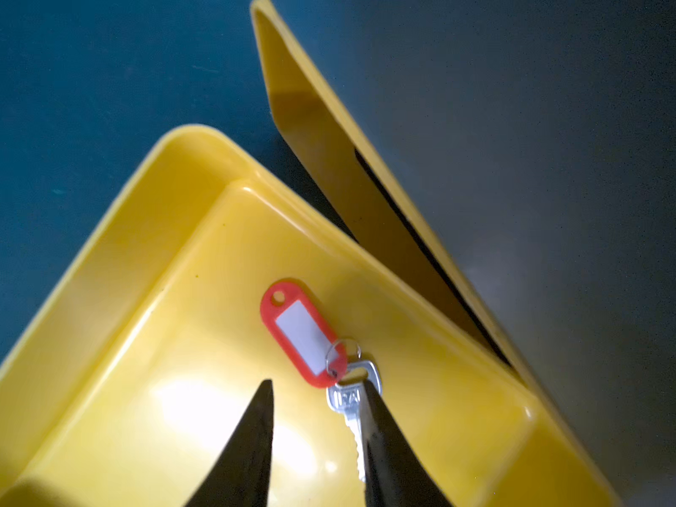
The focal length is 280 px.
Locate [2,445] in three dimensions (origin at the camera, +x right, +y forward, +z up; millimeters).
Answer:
(-124, 95, -66)

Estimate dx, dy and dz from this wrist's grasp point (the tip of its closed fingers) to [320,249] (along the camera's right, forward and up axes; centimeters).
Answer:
(0.1, 3.7, 4.9)

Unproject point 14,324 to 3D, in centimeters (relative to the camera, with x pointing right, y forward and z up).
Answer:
(-14.4, 11.4, -3.0)

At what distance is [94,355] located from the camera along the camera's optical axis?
4.37 inches

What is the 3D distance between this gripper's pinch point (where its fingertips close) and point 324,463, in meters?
0.059

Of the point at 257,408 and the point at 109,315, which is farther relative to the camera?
the point at 109,315

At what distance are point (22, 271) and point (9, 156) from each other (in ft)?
0.160

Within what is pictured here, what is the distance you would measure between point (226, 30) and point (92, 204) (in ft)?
0.326

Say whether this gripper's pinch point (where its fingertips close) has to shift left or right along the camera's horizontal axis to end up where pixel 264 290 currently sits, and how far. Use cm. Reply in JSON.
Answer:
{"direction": "left", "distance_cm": 2.5}

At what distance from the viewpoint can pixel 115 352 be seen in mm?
119

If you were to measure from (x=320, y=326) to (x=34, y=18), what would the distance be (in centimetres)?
18.6

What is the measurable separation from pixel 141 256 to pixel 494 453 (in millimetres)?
182

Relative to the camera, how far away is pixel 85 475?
0.118 m

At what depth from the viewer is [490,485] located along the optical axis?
0.486 ft

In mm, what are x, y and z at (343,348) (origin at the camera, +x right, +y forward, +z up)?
(2, 133, -40)

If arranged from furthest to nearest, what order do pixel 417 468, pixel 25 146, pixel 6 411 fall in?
pixel 25 146
pixel 6 411
pixel 417 468

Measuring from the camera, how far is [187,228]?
0.117 m

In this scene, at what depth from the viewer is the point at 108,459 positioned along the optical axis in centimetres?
12.0

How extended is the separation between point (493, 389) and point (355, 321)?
0.248ft

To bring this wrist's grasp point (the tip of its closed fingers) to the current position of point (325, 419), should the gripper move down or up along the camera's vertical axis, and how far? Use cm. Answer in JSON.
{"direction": "down", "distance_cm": 2.5}

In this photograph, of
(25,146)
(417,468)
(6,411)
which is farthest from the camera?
(25,146)

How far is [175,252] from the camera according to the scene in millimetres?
120

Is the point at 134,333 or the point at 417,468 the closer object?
the point at 417,468

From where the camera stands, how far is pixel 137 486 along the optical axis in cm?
12.2

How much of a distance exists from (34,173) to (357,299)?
15.8cm

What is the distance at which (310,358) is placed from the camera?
0.128 m

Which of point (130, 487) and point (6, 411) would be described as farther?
point (130, 487)
